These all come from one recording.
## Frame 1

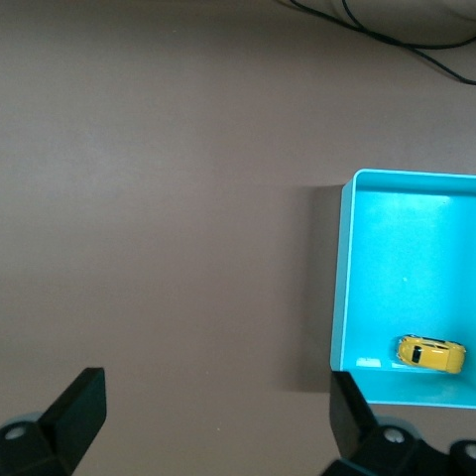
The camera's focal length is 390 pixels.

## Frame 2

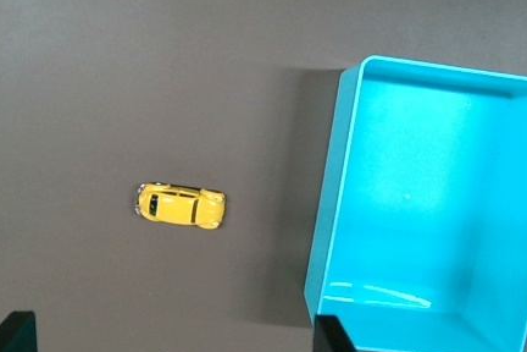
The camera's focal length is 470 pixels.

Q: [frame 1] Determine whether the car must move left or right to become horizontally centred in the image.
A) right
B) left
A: B) left
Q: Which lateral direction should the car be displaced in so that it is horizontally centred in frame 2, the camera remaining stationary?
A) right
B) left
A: A) right
